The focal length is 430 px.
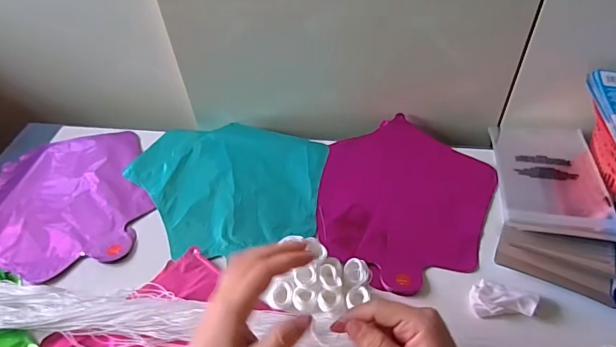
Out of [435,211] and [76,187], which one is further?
[76,187]

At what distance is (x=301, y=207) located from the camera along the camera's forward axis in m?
0.521

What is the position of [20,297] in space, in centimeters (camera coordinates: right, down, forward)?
(-28.9, 12.5, 44.1)

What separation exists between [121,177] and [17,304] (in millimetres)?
192

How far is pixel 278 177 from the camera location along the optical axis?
21.93 inches

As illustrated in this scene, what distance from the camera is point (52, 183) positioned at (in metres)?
0.576

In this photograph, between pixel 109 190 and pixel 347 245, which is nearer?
pixel 347 245

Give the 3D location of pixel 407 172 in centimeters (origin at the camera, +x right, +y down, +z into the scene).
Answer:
(12.8, -0.1, 54.7)

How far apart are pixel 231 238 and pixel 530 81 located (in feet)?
1.569

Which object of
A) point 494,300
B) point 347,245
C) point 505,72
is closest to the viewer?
point 494,300

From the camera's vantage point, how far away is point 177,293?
0.443m

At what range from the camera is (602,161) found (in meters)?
0.527

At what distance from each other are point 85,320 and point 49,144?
0.339 metres

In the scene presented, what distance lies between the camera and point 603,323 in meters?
0.399

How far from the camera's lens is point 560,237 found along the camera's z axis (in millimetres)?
479

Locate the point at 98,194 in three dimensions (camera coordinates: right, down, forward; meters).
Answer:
(-0.265, 0.027, 0.552)

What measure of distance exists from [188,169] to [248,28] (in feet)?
1.122

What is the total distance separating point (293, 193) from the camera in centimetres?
53.6

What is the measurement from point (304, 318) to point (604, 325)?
1.004 ft

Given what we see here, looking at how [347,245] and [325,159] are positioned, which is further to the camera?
[325,159]

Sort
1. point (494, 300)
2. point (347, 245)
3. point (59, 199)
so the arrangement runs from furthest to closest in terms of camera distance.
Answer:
point (59, 199) > point (347, 245) > point (494, 300)

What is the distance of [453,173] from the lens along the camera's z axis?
541mm

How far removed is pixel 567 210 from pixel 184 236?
21.03 inches
